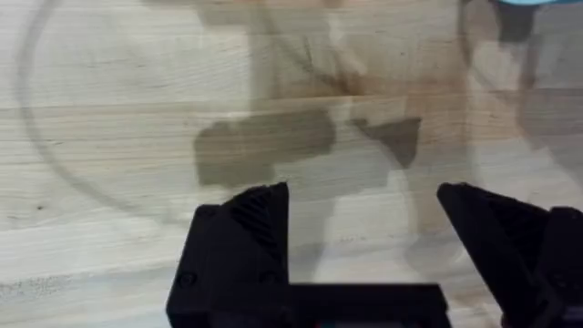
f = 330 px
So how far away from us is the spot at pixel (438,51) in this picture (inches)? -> Estimated at 10.6 inches.
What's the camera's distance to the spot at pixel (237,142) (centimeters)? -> Approximately 26.3 centimeters.
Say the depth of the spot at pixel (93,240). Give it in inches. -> Its depth is about 10.6 inches.
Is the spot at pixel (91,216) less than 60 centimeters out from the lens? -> Yep.
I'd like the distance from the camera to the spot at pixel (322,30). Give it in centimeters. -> The depth is 24.4 centimeters.
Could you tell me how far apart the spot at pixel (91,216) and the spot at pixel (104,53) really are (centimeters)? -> About 12.6 centimeters.
